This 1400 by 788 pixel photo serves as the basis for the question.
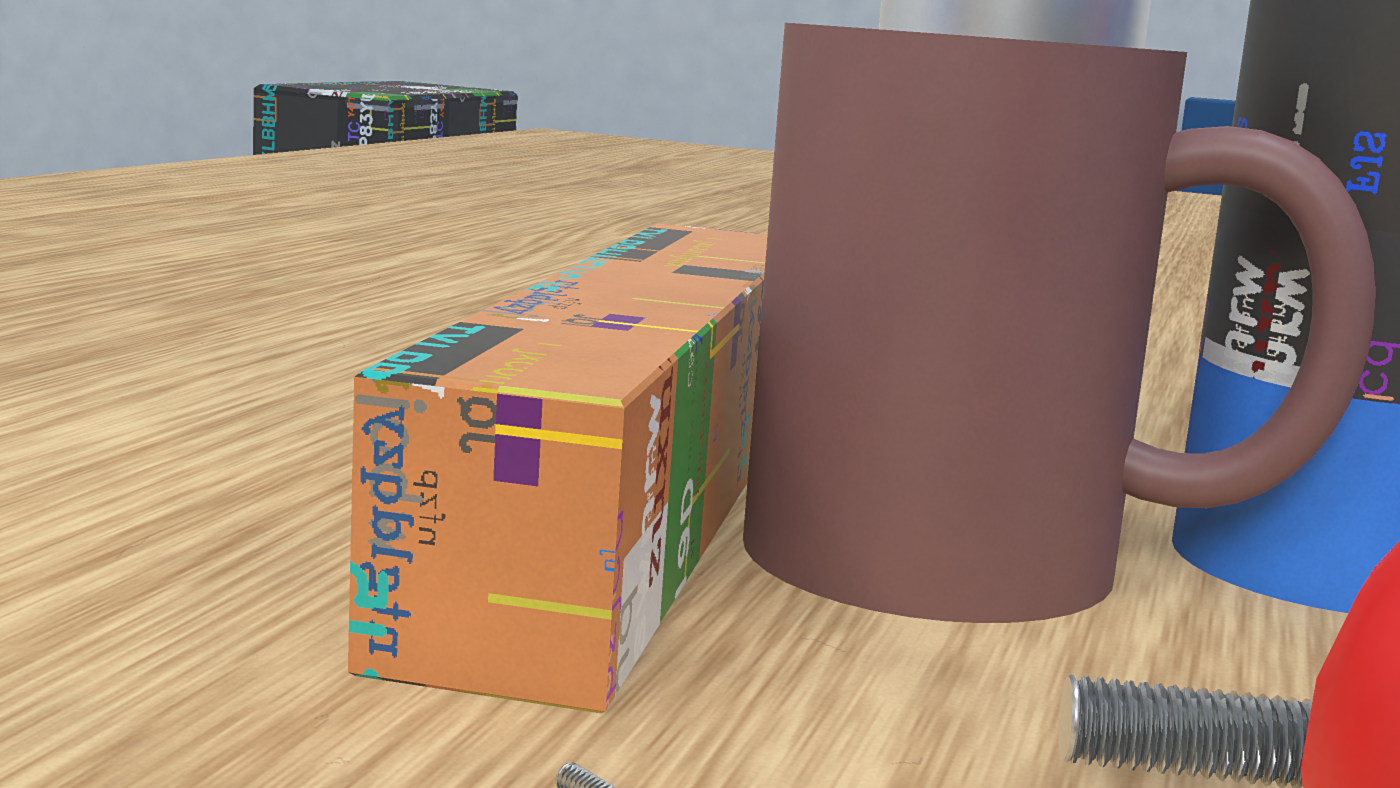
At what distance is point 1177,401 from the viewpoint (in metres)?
0.461

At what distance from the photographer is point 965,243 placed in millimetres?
259

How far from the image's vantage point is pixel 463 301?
534 millimetres

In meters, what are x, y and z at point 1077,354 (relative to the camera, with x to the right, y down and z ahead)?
(0.063, -0.007, 0.267)

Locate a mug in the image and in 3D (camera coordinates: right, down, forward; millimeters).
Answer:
(999,318), at (49, -12, 262)

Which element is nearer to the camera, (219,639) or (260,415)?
(219,639)

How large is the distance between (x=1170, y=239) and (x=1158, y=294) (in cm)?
21.2

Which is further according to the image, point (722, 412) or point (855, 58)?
point (722, 412)

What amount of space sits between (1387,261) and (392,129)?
1326 millimetres

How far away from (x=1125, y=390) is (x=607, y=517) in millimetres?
106

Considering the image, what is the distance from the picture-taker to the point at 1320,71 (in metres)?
0.281

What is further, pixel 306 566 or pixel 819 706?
pixel 306 566

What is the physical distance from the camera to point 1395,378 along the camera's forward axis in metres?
0.282

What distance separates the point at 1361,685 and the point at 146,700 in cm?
15.9

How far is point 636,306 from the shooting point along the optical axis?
0.947 ft

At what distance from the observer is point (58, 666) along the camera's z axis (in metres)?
0.231

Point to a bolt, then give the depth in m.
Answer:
(1183, 730), 0.205 m

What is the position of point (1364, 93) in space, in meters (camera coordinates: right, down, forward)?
(0.115, -0.052, 0.276)

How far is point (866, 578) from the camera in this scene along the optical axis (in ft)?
0.906
